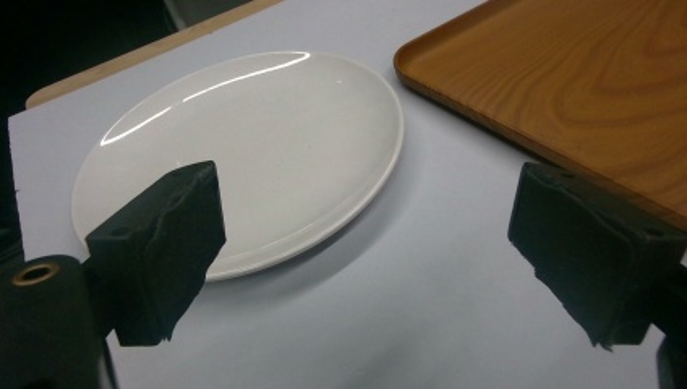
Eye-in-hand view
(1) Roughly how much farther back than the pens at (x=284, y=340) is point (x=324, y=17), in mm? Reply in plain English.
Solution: The camera can't see the pens from here.
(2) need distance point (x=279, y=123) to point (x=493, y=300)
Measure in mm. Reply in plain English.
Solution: About 173 mm, straight-line.
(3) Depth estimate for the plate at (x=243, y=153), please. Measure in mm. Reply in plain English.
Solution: Close to 228 mm.
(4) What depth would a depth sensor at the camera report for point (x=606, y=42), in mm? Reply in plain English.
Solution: 246 mm, roughly.
